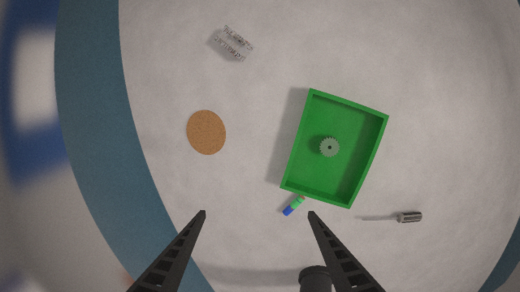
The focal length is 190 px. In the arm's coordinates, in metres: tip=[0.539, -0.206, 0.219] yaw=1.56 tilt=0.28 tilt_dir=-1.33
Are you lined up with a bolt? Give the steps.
Bolt: pixel (238, 39)
Spot straight below the gripper: (288, 147)
Offset right in the picture ≈ -0.078 m
Offset up in the picture ≈ 0.174 m
Picture right, in the arm's axes = (cos(yaw), sin(yaw)) = (cos(1.56), sin(1.56)) = (0.011, 1.000)
Picture up, in the arm's axes = (-sin(yaw), cos(yaw)) = (-1.000, 0.011)
Move = offset right · picture right + offset up · picture up = -0.078 · (0.011, 1.000) + 0.174 · (-1.000, 0.011) = (-0.175, -0.076) m
Goal = tip + move = (0.539, -0.206) + (-0.175, -0.076) = (0.364, -0.282) m
Length of the move = √((-0.175)² + (-0.076)²) = 0.191 m
Lined up (within 0.02 m)? 0.191 ≥ 0.02, so no
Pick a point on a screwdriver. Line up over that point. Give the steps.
Screwdriver: pixel (401, 217)
Spot straight below the gripper: (288, 147)
Offset right in the picture ≈ 0.236 m
Offset up in the picture ≈ -0.115 m
Picture right, in the arm's axes = (cos(yaw), sin(yaw)) = (cos(1.56), sin(1.56)) = (0.011, 1.000)
Picture up, in the arm's axes = (-sin(yaw), cos(yaw)) = (-1.000, 0.011)
Move = offset right · picture right + offset up · picture up = 0.236 · (0.011, 1.000) + (-0.115) · (-1.000, 0.011) = (0.118, 0.235) m
Goal = tip + move = (0.539, -0.206) + (0.118, 0.235) = (0.657, 0.029) m
Length of the move = √(0.118² + 0.235²) = 0.263 m
Already lined up (within 0.02 m)? 0.263 ≥ 0.02, so no
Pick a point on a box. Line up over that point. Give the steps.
Box: pixel (234, 44)
Spot straight below the gripper: (288, 147)
Offset right in the picture ≈ -0.088 m
Offset up in the picture ≈ 0.169 m
Picture right, in the arm's axes = (cos(yaw), sin(yaw)) = (cos(1.56), sin(1.56)) = (0.011, 1.000)
Picture up, in the arm's axes = (-sin(yaw), cos(yaw)) = (-1.000, 0.011)
Move = offset right · picture right + offset up · picture up = -0.088 · (0.011, 1.000) + 0.169 · (-1.000, 0.011) = (-0.170, -0.086) m
Goal = tip + move = (0.539, -0.206) + (-0.170, -0.086) = (0.369, -0.292) m
Length of the move = √((-0.170)² + (-0.086)²) = 0.191 m
Already lined up (within 0.02 m)? 0.191 ≥ 0.02, so no
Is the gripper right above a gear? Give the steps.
Gear: pixel (330, 149)
Spot straight below the gripper: (288, 147)
Offset right in the picture ≈ 0.068 m
Offset up in the picture ≈ 0.007 m
Picture right, in the arm's axes = (cos(yaw), sin(yaw)) = (cos(1.56), sin(1.56)) = (0.011, 1.000)
Picture up, in the arm's axes = (-sin(yaw), cos(yaw)) = (-1.000, 0.011)
Move = offset right · picture right + offset up · picture up = 0.068 · (0.011, 1.000) + 0.007 · (-1.000, 0.011) = (-0.006, 0.068) m
Goal = tip + move = (0.539, -0.206) + (-0.006, 0.068) = (0.533, -0.138) m
Length of the move = √((-0.006)² + 0.068²) = 0.068 m
Lined up (within 0.02 m)? 0.068 ≥ 0.02, so no
